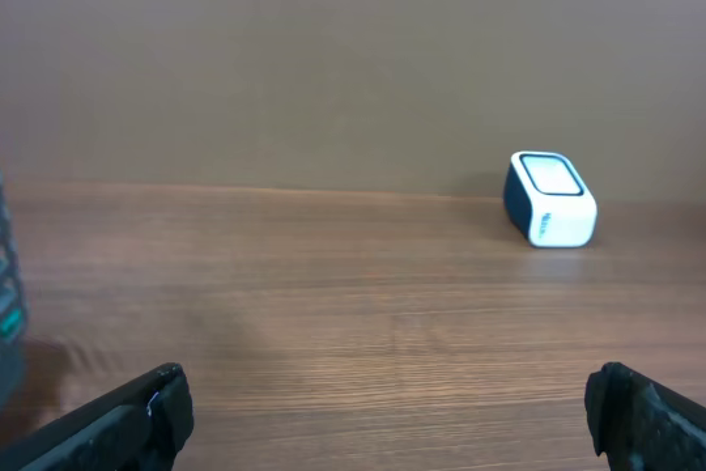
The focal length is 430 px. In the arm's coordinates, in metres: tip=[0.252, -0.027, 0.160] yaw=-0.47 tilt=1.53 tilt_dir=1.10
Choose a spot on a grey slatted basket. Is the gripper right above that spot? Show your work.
Grey slatted basket: at (0, 305)
Spot straight below the gripper: below the image
Error right in the image ≈ -0.235 m
Error up in the image ≈ 0.140 m
Image right, in the arm's axes = (cos(yaw), sin(yaw)) = (cos(-0.47), sin(-0.47)) = (0.892, -0.453)
Image up, in the arm's axes = (-sin(yaw), cos(yaw)) = (0.453, 0.892)
Move = error right * image right + error up * image up = -0.235 * (0.892, -0.453) + 0.140 * (0.453, 0.892) = (-0.146, 0.231) m
Goal = tip + move = (0.252, -0.027) + (-0.146, 0.231) = (0.106, 0.204) m
Distance to move = sqrt((-0.146)^2 + 0.231^2) = 0.273 m
Lined up (within 0.02 m)? 0.273 >= 0.02, so no
